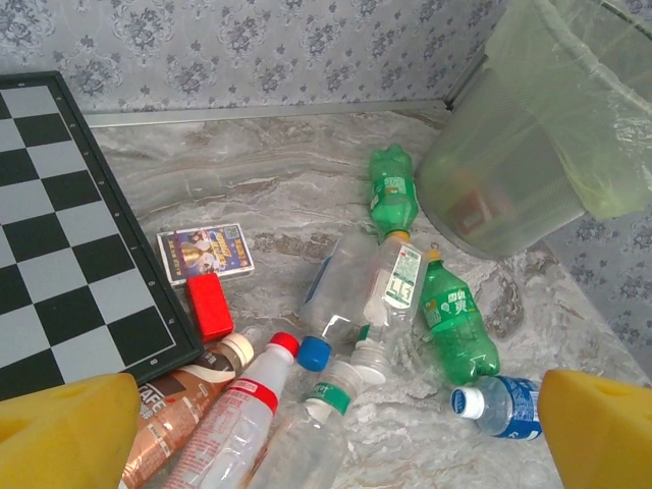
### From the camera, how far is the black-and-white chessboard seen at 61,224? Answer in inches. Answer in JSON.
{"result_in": 13.9}

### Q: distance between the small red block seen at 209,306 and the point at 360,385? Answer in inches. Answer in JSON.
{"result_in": 6.4}

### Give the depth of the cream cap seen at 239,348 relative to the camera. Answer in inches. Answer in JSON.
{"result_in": 14.3}

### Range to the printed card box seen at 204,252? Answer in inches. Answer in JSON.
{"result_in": 16.3}

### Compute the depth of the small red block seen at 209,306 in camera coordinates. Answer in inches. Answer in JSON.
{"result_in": 14.8}

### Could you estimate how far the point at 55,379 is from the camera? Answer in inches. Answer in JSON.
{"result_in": 11.5}

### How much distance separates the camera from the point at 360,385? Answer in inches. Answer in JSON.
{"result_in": 15.2}

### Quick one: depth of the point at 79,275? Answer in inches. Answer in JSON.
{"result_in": 13.2}

